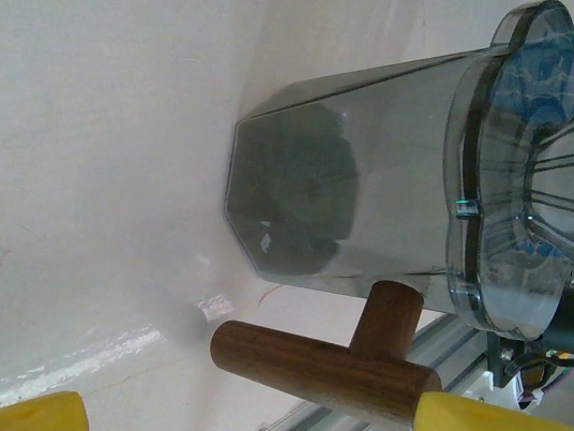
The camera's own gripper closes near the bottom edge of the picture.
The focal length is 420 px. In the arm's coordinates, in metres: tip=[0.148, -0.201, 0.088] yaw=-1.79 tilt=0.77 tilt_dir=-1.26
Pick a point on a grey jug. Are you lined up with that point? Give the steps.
Grey jug: at (362, 193)
Spot straight below the gripper: (116, 340)
Error right in the image ≈ 0.050 m
Error up in the image ≈ 0.051 m
Image right, in the arm's axes = (cos(yaw), sin(yaw)) = (cos(-1.79), sin(-1.79)) = (-0.217, -0.976)
Image up, in the arm's axes = (-sin(yaw), cos(yaw)) = (0.976, -0.217)
Move = error right × image right + error up × image up = 0.050 × (-0.217, -0.976) + 0.051 × (0.976, -0.217) = (0.039, -0.060) m
Target = tip + move = (0.148, -0.201) + (0.039, -0.060) = (0.187, -0.261) m
Distance to move = √(0.039² + (-0.060)²) = 0.072 m
Lined up (within 0.02 m)? 0.072 ≥ 0.02, so no
